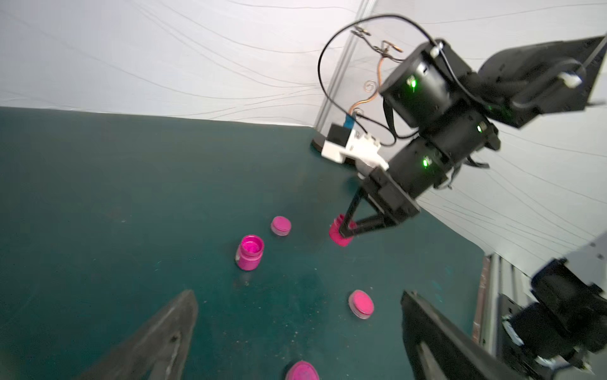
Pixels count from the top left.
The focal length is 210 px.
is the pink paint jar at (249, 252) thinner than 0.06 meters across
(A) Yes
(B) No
(A) Yes
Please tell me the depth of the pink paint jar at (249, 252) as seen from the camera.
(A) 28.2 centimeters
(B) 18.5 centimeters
(A) 28.2 centimeters
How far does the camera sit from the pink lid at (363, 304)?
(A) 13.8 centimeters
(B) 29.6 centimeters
(B) 29.6 centimeters
